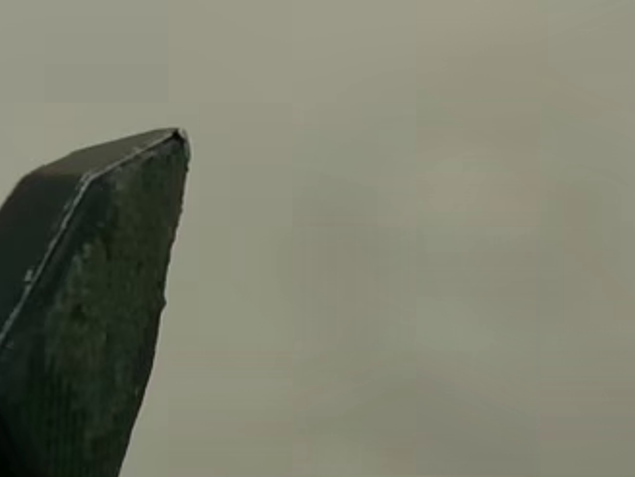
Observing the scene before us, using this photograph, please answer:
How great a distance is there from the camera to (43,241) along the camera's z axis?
2.62 inches

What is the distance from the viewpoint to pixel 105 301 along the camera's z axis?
73 millimetres

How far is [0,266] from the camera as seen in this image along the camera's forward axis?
0.214ft

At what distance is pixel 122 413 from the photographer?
7.9 cm
